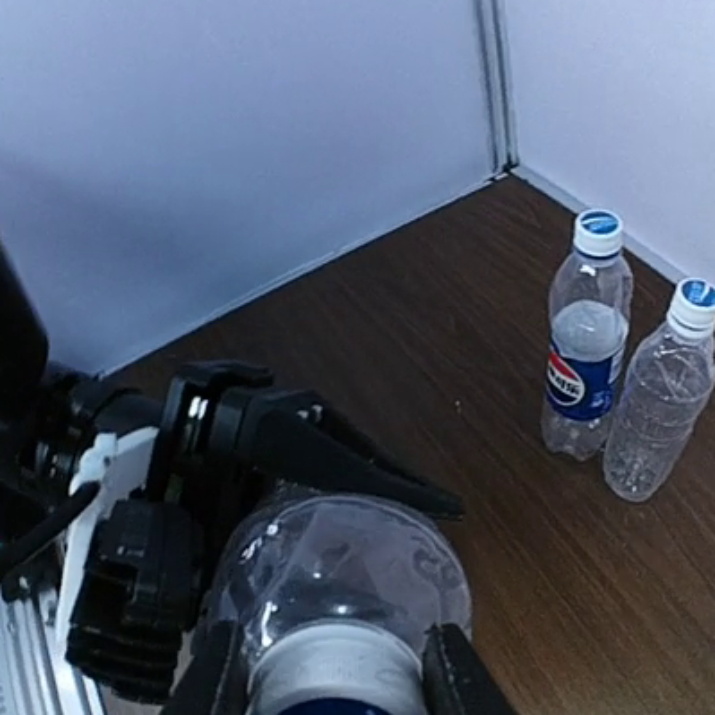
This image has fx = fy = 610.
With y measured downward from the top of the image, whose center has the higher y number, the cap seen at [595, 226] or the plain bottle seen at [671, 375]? the plain bottle
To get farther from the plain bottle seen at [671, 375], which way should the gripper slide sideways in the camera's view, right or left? left
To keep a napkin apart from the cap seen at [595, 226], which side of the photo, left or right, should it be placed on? left
